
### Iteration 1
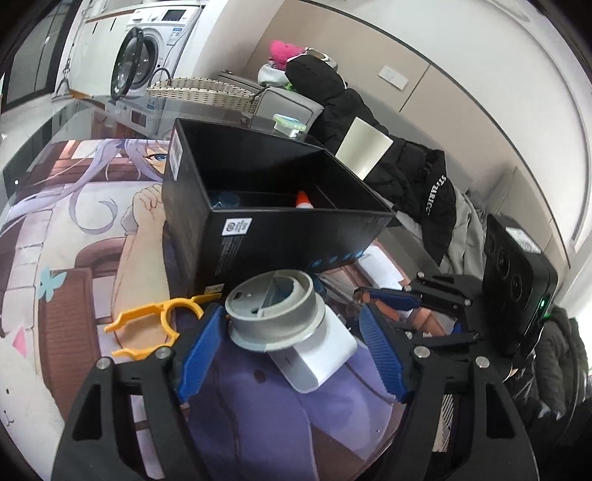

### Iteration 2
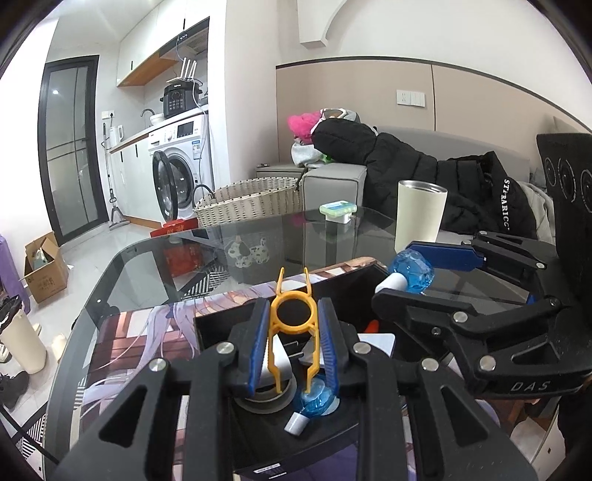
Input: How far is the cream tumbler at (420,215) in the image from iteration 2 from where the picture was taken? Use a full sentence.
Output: The depth of the cream tumbler at (420,215) in the image from iteration 2 is 302 millimetres.
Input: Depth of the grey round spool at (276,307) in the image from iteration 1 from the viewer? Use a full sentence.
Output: Looking through the camera, the grey round spool at (276,307) in the image from iteration 1 is about 107 millimetres away.
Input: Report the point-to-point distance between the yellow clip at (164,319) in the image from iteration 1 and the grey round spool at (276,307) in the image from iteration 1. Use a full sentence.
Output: distance from the yellow clip at (164,319) in the image from iteration 1 to the grey round spool at (276,307) in the image from iteration 1 is roughly 63 millimetres
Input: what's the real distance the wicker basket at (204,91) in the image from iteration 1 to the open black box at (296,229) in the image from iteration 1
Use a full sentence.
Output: As the crow flies, the wicker basket at (204,91) in the image from iteration 1 to the open black box at (296,229) in the image from iteration 1 is 830 millimetres.
